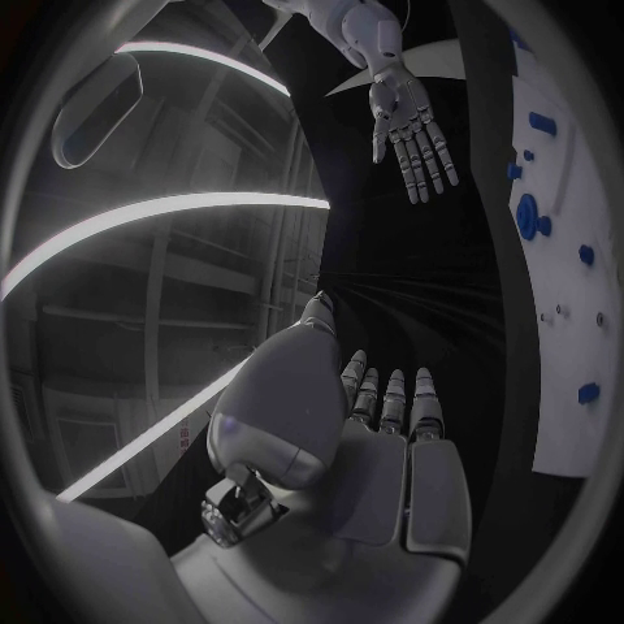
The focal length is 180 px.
[request] The spot at x=196, y=183 from the spot at x=443, y=235, distance in cm?
[reply] About 254 cm
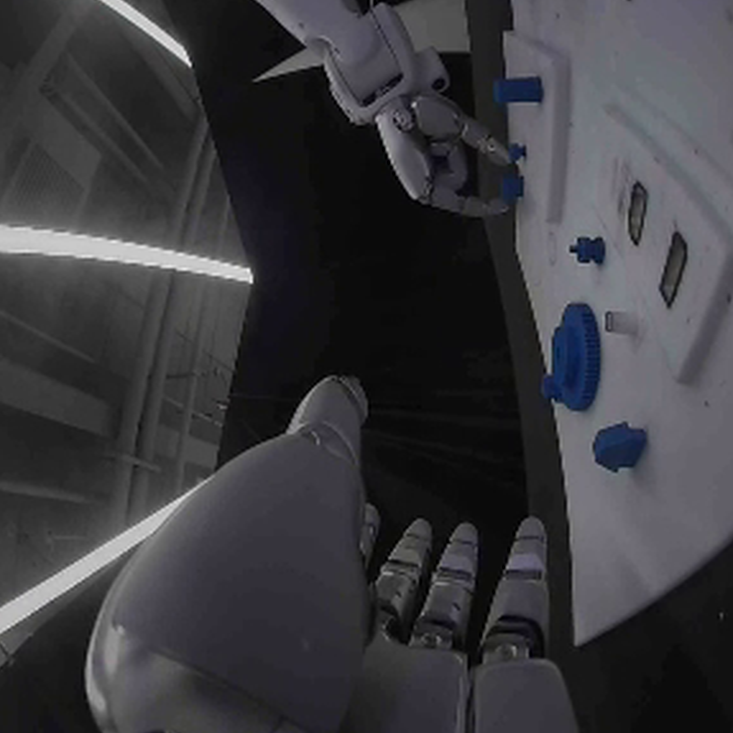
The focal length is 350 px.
[request] The spot at x=397, y=489 from the spot at x=157, y=139, distance in cm?
[reply] About 305 cm
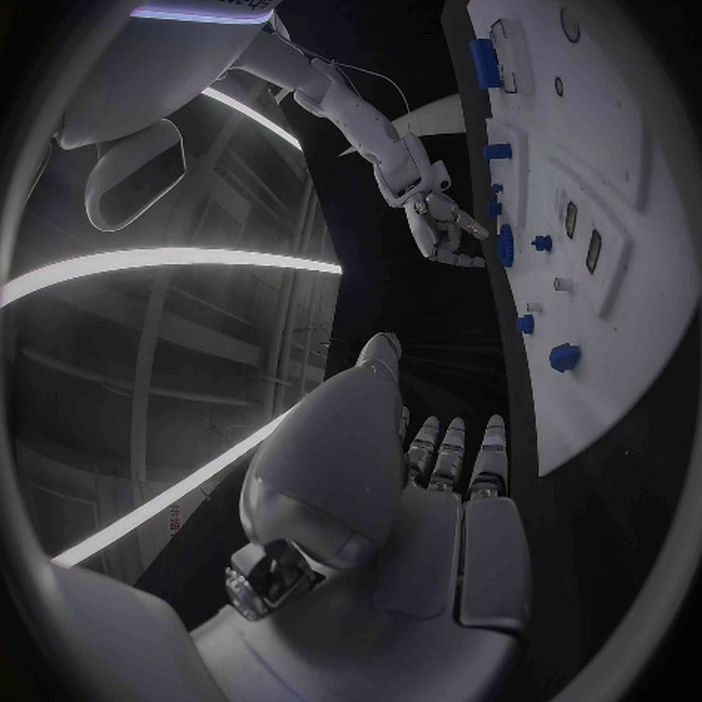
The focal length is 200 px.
[request] The spot at x=490, y=351 from the spot at x=244, y=321, distance in cm?
[reply] About 242 cm
